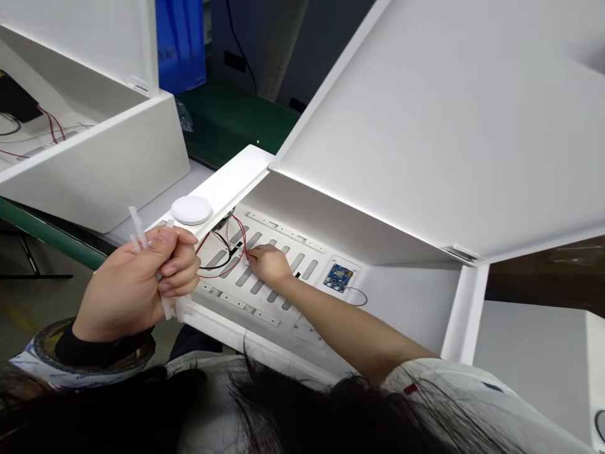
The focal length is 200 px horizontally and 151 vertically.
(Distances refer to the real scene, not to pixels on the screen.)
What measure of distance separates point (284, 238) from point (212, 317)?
1.103 ft

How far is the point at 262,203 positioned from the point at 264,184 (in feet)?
0.223

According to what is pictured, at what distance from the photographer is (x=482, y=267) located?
362 mm

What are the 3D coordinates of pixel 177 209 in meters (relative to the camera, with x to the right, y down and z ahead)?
(-0.143, -0.027, 0.200)

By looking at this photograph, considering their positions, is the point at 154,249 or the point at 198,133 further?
the point at 198,133

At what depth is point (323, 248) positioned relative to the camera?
54.7 cm

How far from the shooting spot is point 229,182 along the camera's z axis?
10.07 inches

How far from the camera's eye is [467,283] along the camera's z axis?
35.0cm

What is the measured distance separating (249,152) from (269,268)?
27.9 centimetres

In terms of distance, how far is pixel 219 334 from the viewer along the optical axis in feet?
0.608

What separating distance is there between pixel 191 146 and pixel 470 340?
74.0 cm

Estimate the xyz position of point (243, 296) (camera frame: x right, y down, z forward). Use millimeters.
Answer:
(-133, 206, 430)

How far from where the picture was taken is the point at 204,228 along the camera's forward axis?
22.1 centimetres

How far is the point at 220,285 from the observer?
418 mm

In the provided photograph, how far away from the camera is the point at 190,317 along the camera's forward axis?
7.08 inches

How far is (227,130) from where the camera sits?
57.7 cm

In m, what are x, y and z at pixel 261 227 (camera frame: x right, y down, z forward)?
(-0.109, 0.001, 0.508)

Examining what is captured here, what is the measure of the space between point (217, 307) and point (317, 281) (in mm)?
247

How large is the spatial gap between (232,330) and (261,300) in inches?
10.33
